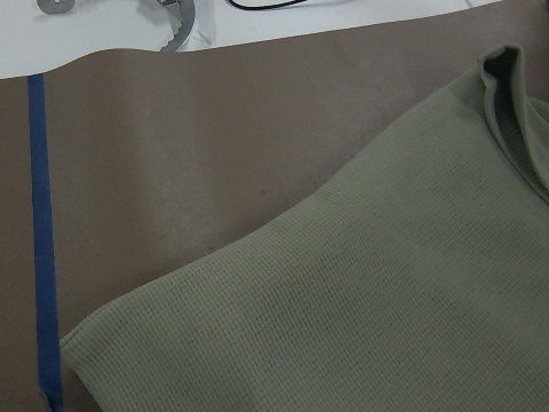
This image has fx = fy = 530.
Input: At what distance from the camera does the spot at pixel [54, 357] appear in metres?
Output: Roughly 0.246 metres.
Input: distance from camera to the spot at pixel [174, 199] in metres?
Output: 0.293 metres or so.
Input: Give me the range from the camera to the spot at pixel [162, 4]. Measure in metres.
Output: I'd say 0.500 metres.
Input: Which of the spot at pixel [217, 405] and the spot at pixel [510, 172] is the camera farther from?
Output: The spot at pixel [510, 172], I'd say.
